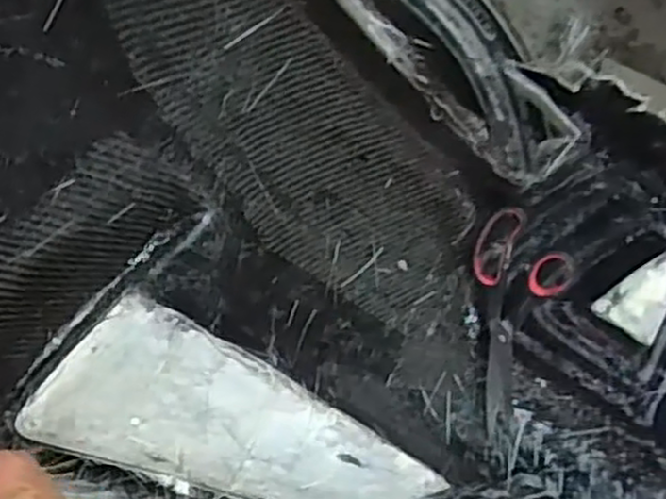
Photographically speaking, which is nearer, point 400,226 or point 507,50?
point 400,226

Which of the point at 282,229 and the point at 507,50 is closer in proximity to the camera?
the point at 282,229

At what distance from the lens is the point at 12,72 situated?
1.162ft

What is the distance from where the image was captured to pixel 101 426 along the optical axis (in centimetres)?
46.3

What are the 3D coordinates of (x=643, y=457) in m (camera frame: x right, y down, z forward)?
(0.310, 0.208, 0.751)

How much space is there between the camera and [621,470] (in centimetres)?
76.2

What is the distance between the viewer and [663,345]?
69.5cm

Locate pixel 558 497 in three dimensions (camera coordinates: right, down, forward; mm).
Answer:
(223, 245, 744)

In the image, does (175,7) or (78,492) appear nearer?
(175,7)

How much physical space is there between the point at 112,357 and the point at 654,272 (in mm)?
466

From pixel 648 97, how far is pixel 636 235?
14.0cm

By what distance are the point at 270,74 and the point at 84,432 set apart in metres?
0.257

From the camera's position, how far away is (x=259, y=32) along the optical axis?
469 mm

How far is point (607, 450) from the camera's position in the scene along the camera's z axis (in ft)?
2.485

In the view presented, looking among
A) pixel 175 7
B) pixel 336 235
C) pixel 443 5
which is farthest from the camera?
pixel 443 5

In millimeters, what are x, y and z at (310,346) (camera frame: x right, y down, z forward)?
(-18, 77, 589)

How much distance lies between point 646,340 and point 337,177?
315 mm

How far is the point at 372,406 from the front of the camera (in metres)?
0.650

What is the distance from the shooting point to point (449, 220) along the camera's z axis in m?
0.652

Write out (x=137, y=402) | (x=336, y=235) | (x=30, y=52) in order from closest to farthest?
(x=30, y=52)
(x=137, y=402)
(x=336, y=235)

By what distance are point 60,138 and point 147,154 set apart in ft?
0.197

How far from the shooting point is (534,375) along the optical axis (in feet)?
2.387

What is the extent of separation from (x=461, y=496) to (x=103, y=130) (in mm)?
508
